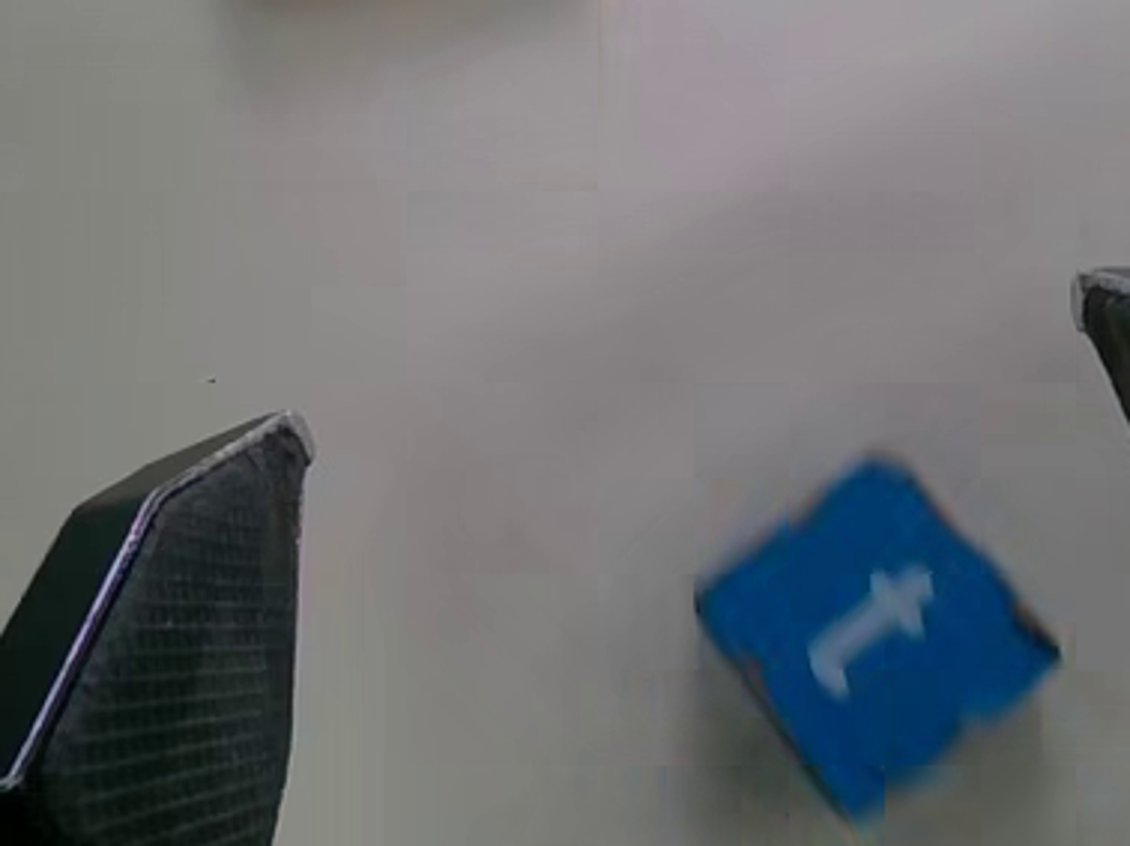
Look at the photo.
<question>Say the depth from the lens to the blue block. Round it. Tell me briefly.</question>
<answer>Maybe 5 inches.</answer>
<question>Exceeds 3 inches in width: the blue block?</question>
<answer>no</answer>
